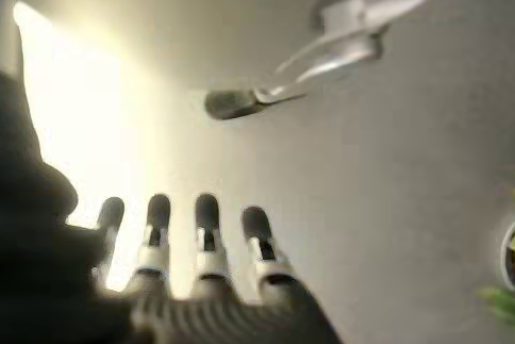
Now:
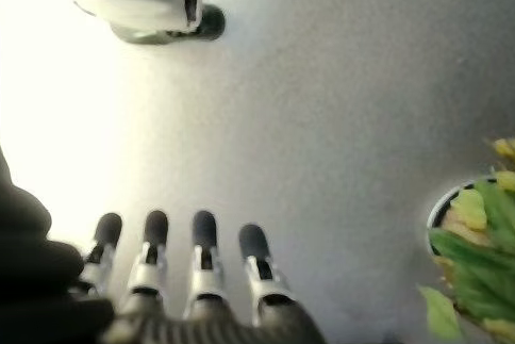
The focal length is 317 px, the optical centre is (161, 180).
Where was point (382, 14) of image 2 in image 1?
[321, 97]
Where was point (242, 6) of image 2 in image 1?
[202, 130]
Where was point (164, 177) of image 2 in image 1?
[188, 275]
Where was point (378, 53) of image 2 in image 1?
[332, 127]
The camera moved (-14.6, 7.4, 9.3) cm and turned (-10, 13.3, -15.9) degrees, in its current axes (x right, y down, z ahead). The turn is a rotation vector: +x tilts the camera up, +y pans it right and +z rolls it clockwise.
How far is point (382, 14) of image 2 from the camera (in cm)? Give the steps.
In image 1: (321, 97)
Lens distortion: small
Corrected for the turn = (321, 97) rotated by (10, -13.3, 15.9) degrees = (266, 82)
Parallax in x = 266 - 382 = -116 px
Pixels from centre = 266 - 161 = 105 px
Depth = (focal length · move right - pixels from centre · move ahead) / parallax = (317 · (-14.6) - 105 · 9.3) / (-116) = (-4628.2 - 976.5) / (-116) = -5604.7 / (-116) = 48.3 cm
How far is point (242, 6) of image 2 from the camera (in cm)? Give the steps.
In image 1: (202, 130)
Lens distortion: small
Corrected for the turn = (202, 130) rotated by (10, -13.3, 15.9) degrees = (149, 76)
Parallax in x = 149 - 242 = -93 px
Pixels from centre = 149 - 161 = -12 px
Depth = (focal length · move right - pixels from centre · move ahead) / parallax = (317 · (-14.6) - (-12) · 9.3) / (-93) = (-4628.2 - (-111.6)) / (-93) = -4516.6 / (-93) = 48.6 cm
